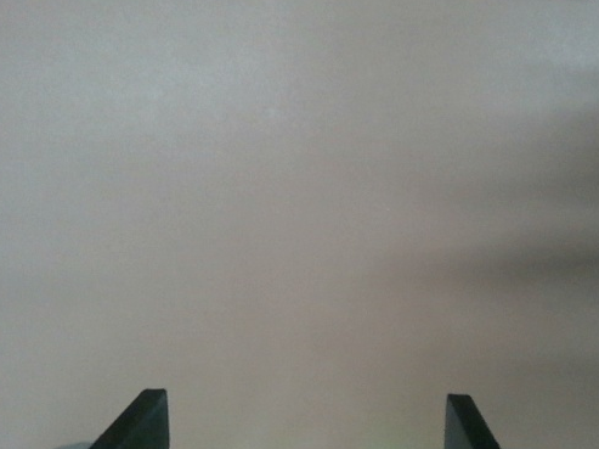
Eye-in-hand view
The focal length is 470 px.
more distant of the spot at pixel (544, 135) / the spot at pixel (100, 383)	spot at pixel (100, 383)
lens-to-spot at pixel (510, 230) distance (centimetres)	59.5
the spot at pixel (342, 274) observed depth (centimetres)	63.2
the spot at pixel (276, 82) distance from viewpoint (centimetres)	59.6
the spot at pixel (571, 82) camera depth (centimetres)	55.4
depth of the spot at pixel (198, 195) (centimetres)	63.5
